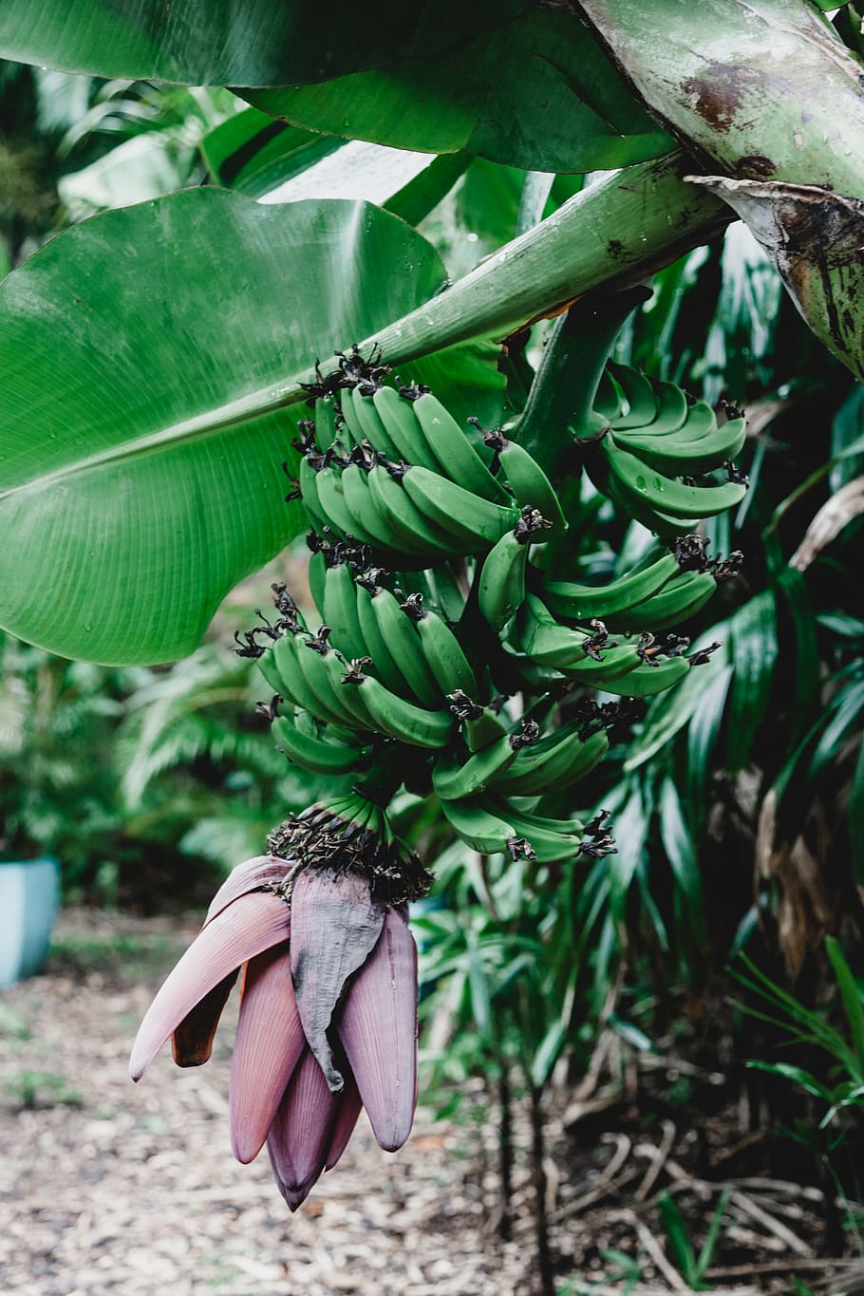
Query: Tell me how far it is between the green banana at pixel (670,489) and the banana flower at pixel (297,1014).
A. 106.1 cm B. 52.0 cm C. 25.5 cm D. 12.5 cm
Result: B
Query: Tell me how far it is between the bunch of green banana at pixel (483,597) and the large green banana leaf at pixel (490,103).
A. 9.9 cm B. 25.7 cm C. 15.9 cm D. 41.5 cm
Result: D
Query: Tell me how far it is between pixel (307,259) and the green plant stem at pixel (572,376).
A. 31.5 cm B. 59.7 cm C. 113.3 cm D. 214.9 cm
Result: A
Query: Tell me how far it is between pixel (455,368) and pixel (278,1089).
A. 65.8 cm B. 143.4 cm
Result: A
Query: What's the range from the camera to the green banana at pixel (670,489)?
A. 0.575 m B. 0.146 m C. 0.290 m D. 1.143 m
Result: D
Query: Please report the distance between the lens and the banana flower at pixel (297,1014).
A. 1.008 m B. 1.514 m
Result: A
